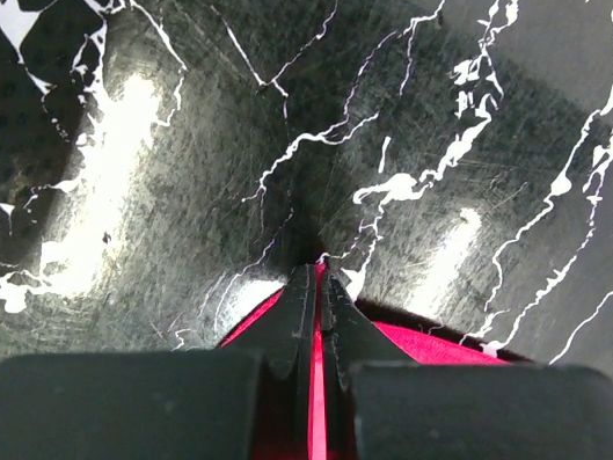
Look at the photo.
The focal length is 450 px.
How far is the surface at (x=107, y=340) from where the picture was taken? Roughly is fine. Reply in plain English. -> The camera is 16 centimeters from the surface at (x=107, y=340).
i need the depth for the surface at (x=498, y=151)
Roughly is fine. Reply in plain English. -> 14 centimeters from the camera.
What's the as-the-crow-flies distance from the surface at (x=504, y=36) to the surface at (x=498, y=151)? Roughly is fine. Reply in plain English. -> Estimated: 3 centimeters.
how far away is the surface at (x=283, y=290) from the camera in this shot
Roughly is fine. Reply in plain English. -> 12 centimeters from the camera.
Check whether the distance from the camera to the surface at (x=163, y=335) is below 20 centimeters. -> yep
